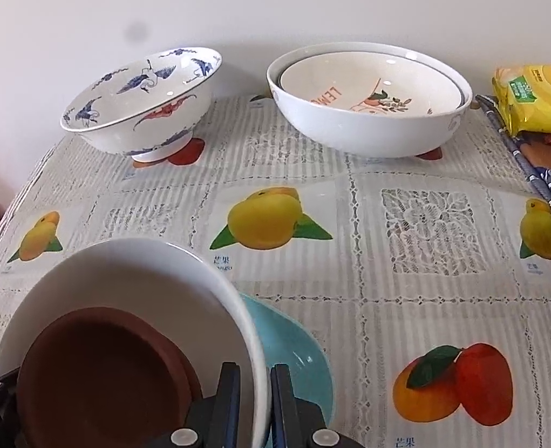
Question: Pick the farther one: point (430, 380) or point (390, 224).
Answer: It's point (390, 224).

Question: Quick one: depth of point (433, 394)?
Answer: Approximately 6.3 in.

Question: How far back from the lens is point (270, 225)?
Answer: I'd say 9.9 in.

Question: Determine the distance from point (390, 224) to point (522, 248).
Answer: The distance is about 4.7 in.

